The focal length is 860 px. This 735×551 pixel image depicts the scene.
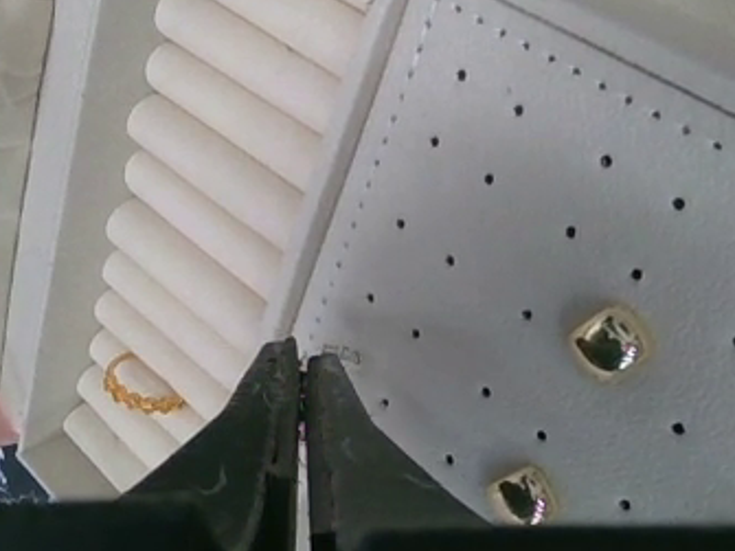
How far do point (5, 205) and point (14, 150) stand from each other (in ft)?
0.053

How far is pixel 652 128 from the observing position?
0.120 metres

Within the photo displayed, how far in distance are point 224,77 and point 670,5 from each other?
0.089m

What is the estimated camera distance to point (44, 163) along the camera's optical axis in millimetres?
207

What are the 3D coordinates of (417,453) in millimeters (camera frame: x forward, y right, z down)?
(160, 9, 33)

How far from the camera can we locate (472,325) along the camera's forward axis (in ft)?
0.481

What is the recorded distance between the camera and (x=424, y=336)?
154 mm

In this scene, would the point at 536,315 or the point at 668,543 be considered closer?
the point at 668,543

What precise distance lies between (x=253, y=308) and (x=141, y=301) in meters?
0.040

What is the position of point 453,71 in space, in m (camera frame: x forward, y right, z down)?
(0.139, 0.014, -0.033)

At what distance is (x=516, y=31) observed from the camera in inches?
5.11

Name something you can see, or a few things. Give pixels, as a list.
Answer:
- cream ring rolls [255,47]
- thin gold ring [145,387]

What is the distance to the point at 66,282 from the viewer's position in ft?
0.708

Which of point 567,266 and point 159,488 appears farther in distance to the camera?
point 567,266

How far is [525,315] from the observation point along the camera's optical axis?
14.1 centimetres

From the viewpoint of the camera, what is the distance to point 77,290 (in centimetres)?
22.0

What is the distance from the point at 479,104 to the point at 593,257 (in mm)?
30

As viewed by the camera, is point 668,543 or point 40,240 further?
point 40,240
